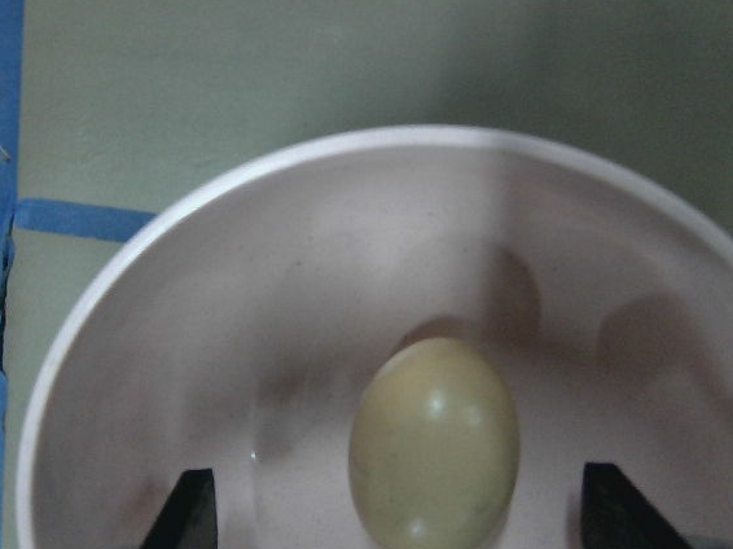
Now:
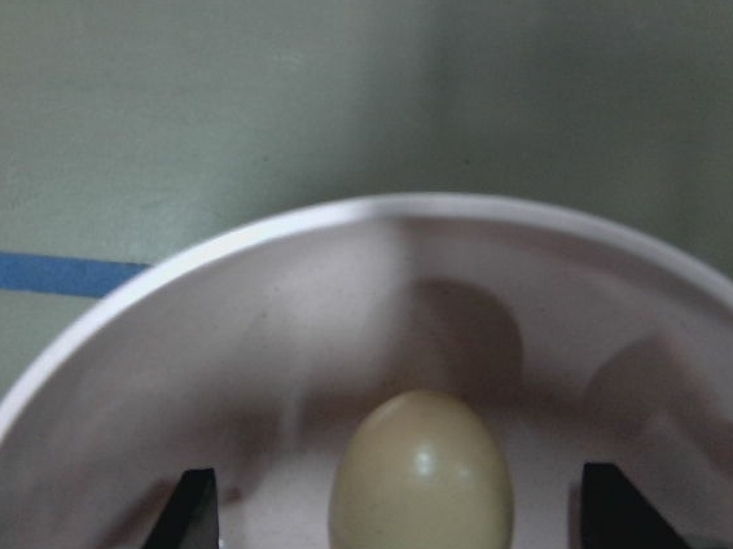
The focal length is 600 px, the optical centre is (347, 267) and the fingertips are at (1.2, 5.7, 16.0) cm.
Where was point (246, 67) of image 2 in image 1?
[291, 39]
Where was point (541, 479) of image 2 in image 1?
[549, 433]
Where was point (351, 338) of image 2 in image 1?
[379, 290]
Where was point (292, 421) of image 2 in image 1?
[320, 371]
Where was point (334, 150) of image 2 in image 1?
[369, 118]
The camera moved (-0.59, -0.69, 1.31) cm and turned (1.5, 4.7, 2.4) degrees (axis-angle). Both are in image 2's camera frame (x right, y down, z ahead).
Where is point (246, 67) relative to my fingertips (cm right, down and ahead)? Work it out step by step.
Match in image 1: (291, 39)
Lens distortion: small
With the camera's turn undone = (291, 39) rotated by (-1.5, -4.7, -2.4) degrees = (232, 58)
Shift in x = 232 - 246 = -14 px
Pixels from centre = 232 - 347 = -115 px
Depth = (focal length * move right - pixels from centre * move ahead) / shift = (600 * (-0.59) - (-115) * 1.31) / (-14) = (-354 - (-150.65)) / (-14) = -203.35 / (-14) = 14.5 cm
Right of the camera = (x - centre x) * depth / focal length = (246 - 347) * 14.5 / 600 = -2.4 cm
Down from the camera = (y - centre y) * depth / focal length = (67 - 267) * 14.5 / 600 = -4.8 cm
From the fingertips = (right, down, depth) - fingertips = (-2.4, -4.8, 14.5) - (1.2, 5.7, 16.0) = (-3.6, -10.5, -1.5) cm
Between the fingers? no
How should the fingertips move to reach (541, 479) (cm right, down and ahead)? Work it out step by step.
Match in image 1: (549, 433)
Lens distortion: small
With the camera's turn undone = (549, 433) rotated by (-1.5, -4.7, -2.4) degrees = (504, 438)
Shift in y = 438 - 479 = -41 px
Pixels from centre = 438 - 267 = 171 px
Depth = (focal length * move down - pixels from centre * move ahead) / shift = (600 * (-0.69) - 171 * 1.31) / (-41) = (-414 - 224.01) / (-41) = -638.01 / (-41) = 15.6 cm
Right of the camera = (x - centre x) * depth / focal length = (541 - 347) * 15.6 / 600 = 5.0 cm
Down from the camera = (y - centre y) * depth / focal length = (479 - 267) * 15.6 / 600 = 5.5 cm
From the fingertips = (right, down, depth) - fingertips = (5.0, 5.5, 15.6) - (1.2, 5.7, 16.0) = (3.8, -0.2, -0.4) cm
Between the fingers? maybe
